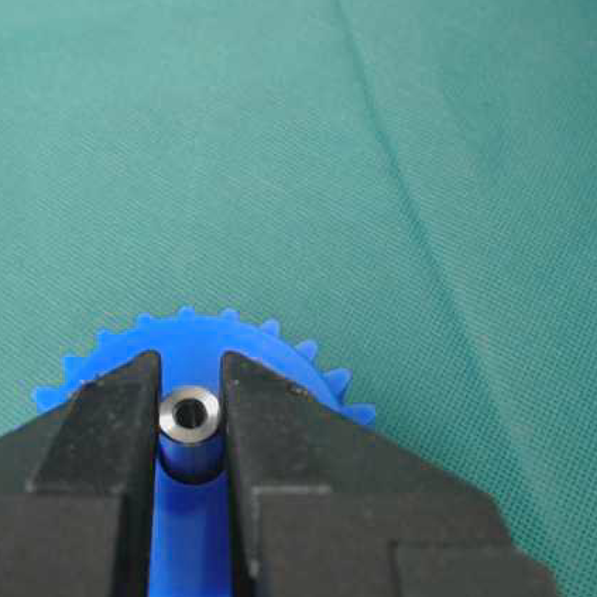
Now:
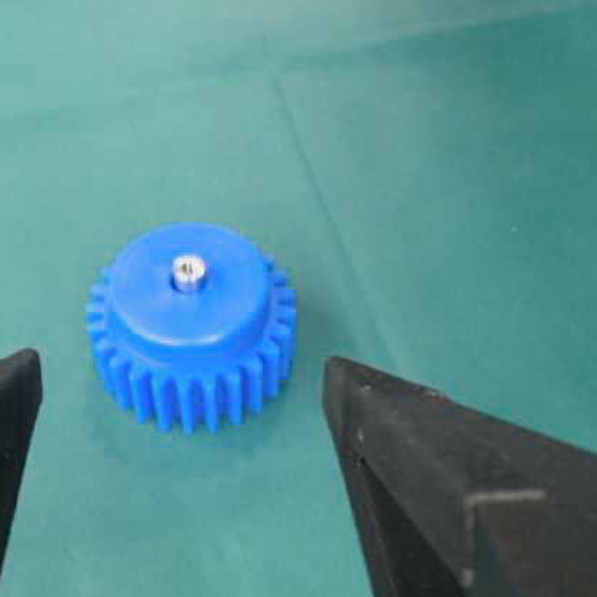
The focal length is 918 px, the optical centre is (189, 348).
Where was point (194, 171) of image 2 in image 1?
[202, 157]
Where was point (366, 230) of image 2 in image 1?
[492, 281]
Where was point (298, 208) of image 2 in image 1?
[376, 233]
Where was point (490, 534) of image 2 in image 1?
on the gripper
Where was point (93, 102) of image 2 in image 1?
[42, 25]
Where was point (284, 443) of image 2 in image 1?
out of view
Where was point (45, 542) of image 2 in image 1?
out of view
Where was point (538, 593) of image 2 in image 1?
on the gripper
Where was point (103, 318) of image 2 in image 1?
hidden
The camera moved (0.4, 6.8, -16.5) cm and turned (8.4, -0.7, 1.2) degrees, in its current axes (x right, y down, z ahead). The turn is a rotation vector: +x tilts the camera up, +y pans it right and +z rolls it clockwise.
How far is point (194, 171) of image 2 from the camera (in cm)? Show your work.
Match in image 1: (202, 157)
Lens distortion: small
Corrected for the turn = (202, 157) rotated by (-8.4, 0.7, -1.2) degrees = (210, 294)
Shift in y = 294 − 171 = 123 px
Pixels from centre = 294 − 348 = -54 px
Depth = (focal length × move down − pixels from centre × move ahead) / shift = (918 × 6.8 − (-54) × (-16.5)) / 123 = (6242.4 − 891) / 123 = 5351.4 / 123 = 43.5 cm
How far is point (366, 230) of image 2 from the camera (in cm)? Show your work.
Match in image 1: (492, 281)
Lens distortion: small
Corrected for the turn = (492, 281) rotated by (-8.4, 0.7, -1.2) degrees = (504, 409)
Shift in y = 409 − 230 = 179 px
Pixels from centre = 409 − 348 = 61 px
Depth = (focal length × move down − pixels from centre × move ahead) / shift = (918 × 6.8 − 61 × (-16.5)) / 179 = (6242.4 − (-1006.5)) / 179 = 7248.9 / 179 = 40.5 cm
